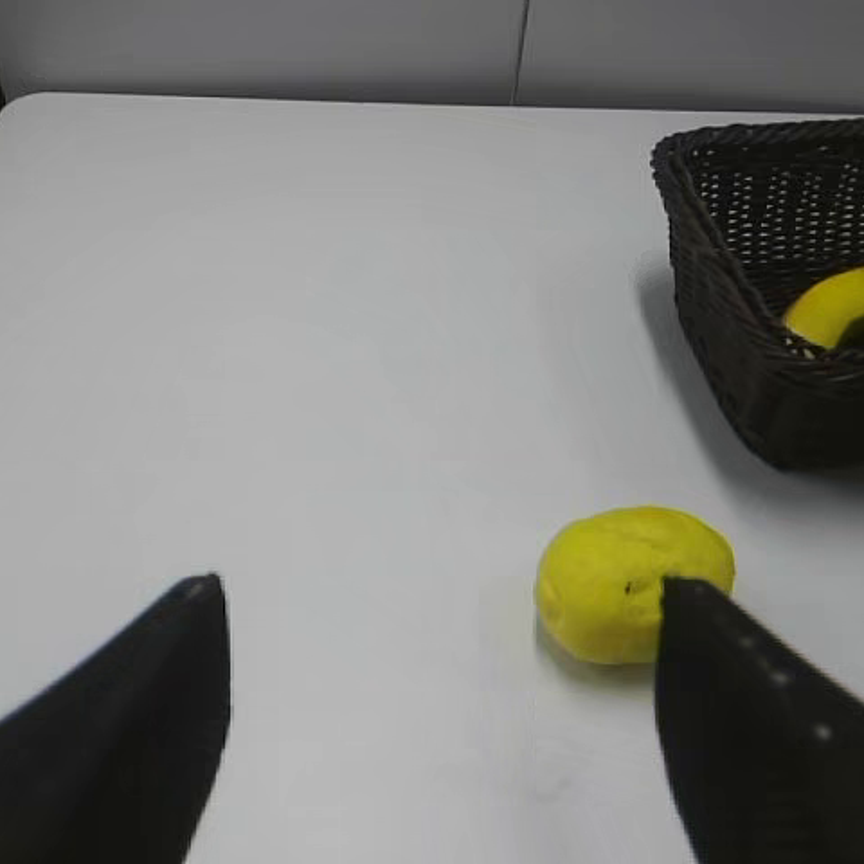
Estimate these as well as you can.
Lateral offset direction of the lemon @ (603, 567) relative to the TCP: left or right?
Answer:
right
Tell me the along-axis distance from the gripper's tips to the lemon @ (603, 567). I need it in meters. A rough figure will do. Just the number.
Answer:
0.21
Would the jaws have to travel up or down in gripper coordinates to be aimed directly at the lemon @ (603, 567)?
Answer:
down
